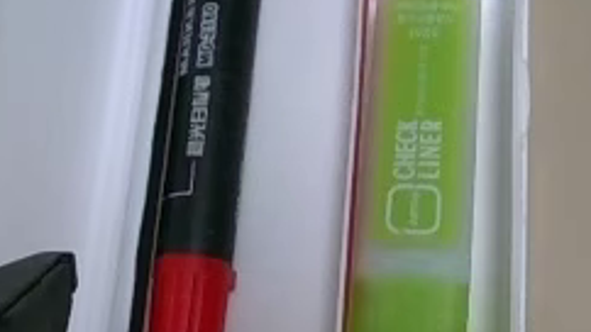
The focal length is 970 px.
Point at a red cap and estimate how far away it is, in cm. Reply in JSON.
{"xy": [191, 284], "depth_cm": 21.1}
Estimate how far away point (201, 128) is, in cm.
22.0
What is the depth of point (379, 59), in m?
0.223
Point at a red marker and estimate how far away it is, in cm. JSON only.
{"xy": [196, 233], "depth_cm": 21.3}
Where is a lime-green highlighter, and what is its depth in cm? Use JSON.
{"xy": [409, 301], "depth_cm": 20.4}
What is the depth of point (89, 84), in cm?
22.3
